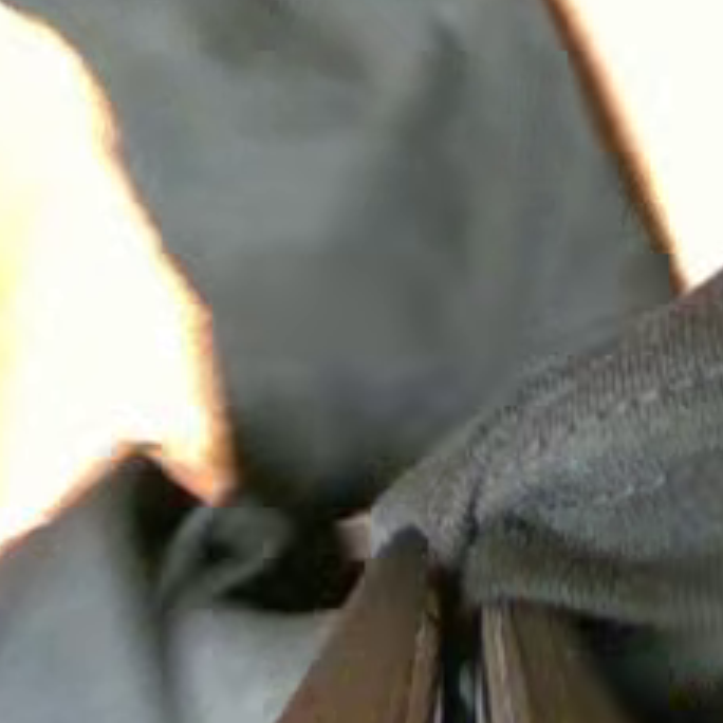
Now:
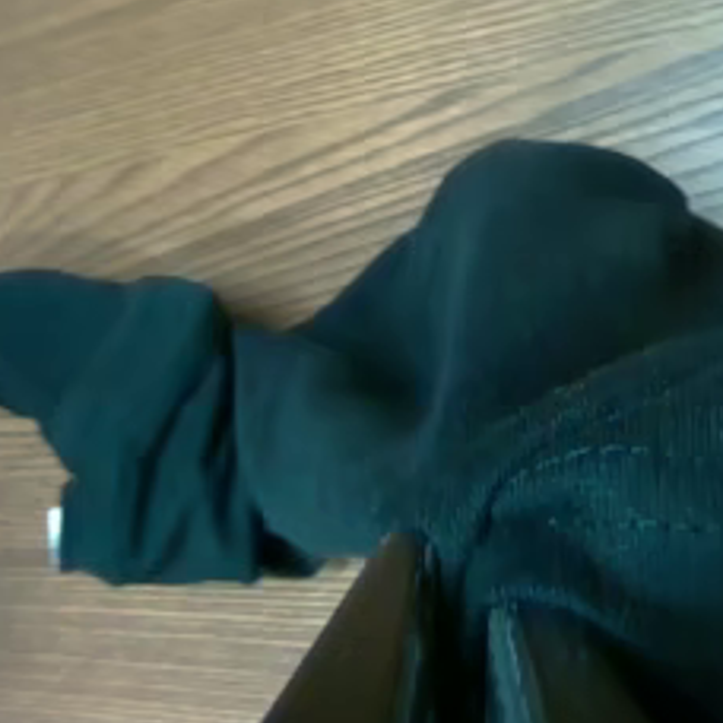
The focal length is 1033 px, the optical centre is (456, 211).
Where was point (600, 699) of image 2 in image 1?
on the gripper
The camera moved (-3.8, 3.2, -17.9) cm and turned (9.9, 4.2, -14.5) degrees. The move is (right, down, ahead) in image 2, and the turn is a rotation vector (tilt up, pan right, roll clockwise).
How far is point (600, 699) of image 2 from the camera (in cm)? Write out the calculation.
Same point in image 1: it moves with the camera, so can't triangulate
Depth ~ 6.2 cm
